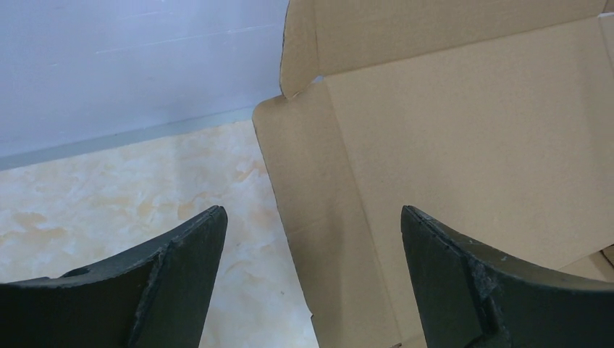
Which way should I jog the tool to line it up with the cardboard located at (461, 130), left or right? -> right
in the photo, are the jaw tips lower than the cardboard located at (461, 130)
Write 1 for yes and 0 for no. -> 1
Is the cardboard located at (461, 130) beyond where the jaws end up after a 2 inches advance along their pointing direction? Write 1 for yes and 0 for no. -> 1
